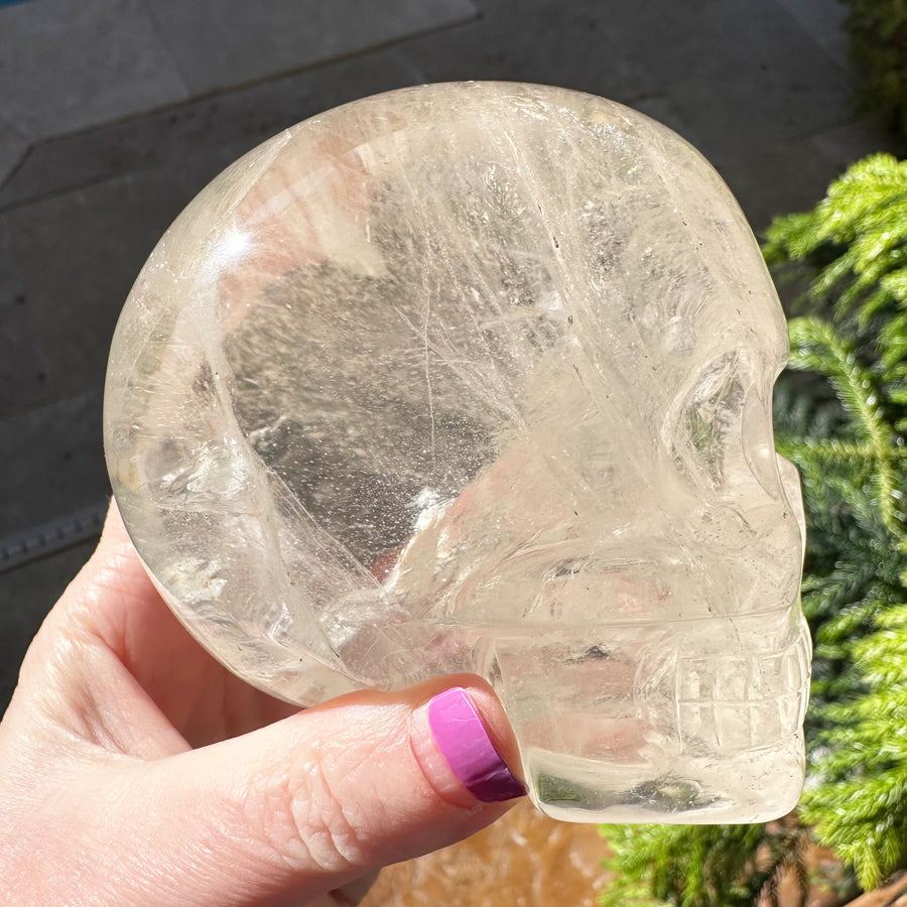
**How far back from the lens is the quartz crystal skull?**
about 16.8 cm

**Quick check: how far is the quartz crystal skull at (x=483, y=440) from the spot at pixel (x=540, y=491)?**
about 0.9 cm

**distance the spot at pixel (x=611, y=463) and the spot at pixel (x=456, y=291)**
about 2.6 cm

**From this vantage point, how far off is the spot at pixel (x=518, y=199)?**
about 16.9 cm

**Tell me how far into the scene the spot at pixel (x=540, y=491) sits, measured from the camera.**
about 17.0 cm

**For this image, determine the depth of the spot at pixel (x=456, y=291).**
about 16.6 cm

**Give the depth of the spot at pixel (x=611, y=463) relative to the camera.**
about 17.0 cm

